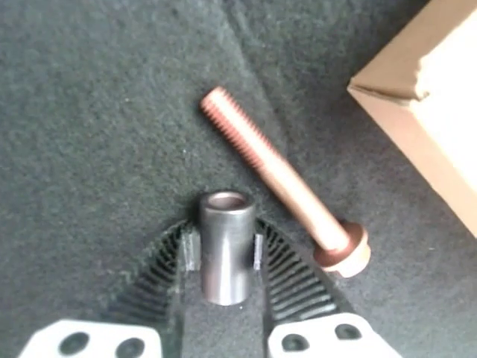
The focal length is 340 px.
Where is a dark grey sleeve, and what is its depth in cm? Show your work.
Position in the image: (224, 257)
Endpoints: (227, 191), (229, 305)
Span in pixels = sqrt((229 - 227)^2 + (305 - 191)^2) = 114 px
Actual span: about 4.1 cm
Depth = focal length * actual span / span in pixels = 340 * 4.1 / 114 = 12.2 cm
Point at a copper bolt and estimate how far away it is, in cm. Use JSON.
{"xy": [287, 187], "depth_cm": 11.3}
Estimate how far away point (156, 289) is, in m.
0.092
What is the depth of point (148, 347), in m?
0.072
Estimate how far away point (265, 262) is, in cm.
10.3
